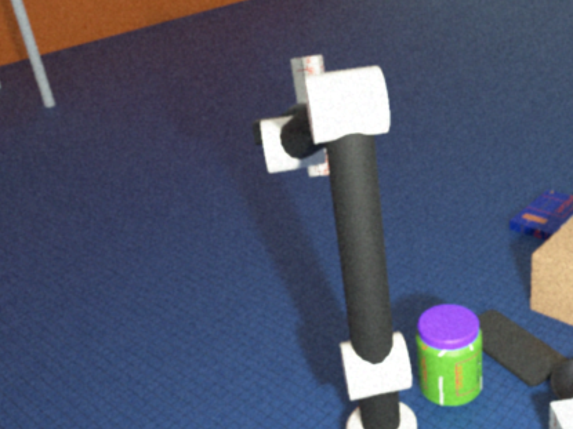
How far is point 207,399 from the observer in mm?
931

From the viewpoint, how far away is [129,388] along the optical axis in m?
0.979

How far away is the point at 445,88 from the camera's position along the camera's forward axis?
6.224 feet

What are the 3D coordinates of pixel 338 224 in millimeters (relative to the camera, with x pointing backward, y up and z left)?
(-660, -9, -53)

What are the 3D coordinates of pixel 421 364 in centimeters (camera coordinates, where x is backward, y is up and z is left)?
(-83.4, -18.9, -17.1)

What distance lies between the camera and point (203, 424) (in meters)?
0.892

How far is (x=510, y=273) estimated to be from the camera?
3.490 ft

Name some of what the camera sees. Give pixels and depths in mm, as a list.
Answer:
- phone (517,349): 895 mm
- jar (449,355): 796 mm

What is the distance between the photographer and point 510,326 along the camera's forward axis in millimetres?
940

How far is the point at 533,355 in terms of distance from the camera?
0.880 metres

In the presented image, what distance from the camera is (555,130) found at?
1.536 m
